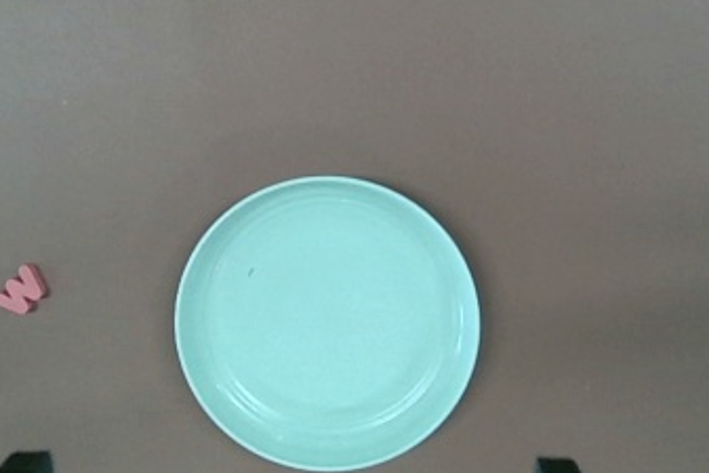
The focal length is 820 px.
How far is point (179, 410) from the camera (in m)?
0.566
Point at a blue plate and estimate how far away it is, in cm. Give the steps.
Pixel: (329, 307)
Opposite edges: (175, 323), (478, 323)
Size in the image = 478 - 175 = 303 px
True size ≈ 19.8 cm
Distance = focal length · true size / size in the image = 820 · 19.8 / 303 = 53.6 cm
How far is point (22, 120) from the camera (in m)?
0.545
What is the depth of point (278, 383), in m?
0.555
